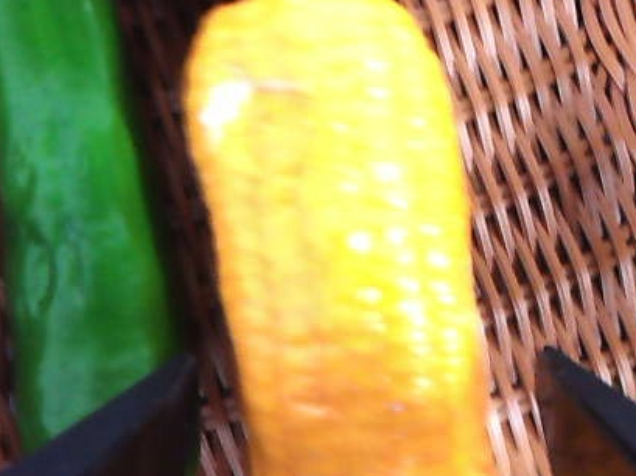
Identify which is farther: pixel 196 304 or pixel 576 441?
pixel 196 304

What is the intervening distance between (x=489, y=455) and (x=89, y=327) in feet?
0.249

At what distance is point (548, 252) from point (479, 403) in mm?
52

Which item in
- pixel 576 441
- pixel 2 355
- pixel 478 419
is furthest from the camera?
pixel 2 355

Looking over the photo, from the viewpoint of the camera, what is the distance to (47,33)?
136 millimetres

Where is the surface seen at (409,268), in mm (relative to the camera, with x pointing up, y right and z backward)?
(-5, 15, -119)

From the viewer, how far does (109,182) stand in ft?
0.450

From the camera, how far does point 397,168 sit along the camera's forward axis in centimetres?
11.9

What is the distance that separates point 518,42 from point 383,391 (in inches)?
3.61

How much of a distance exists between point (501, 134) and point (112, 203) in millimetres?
87

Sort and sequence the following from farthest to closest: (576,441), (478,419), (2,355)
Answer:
(2,355), (478,419), (576,441)

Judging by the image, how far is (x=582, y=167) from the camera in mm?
160

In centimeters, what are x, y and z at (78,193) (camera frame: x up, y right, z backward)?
(0.9, -4.5, -13.7)

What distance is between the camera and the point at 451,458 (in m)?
0.120

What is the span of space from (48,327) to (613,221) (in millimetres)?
121

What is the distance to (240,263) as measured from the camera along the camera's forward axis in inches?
4.87

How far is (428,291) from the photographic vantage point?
11.9cm

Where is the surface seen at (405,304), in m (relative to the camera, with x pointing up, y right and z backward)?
(-0.011, 0.015, -0.118)

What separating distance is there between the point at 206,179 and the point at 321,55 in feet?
0.098

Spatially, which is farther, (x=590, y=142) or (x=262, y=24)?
(x=590, y=142)

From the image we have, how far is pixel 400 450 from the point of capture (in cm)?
11.9

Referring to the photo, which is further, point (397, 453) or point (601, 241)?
point (601, 241)

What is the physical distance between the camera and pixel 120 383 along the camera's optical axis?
13.2 centimetres
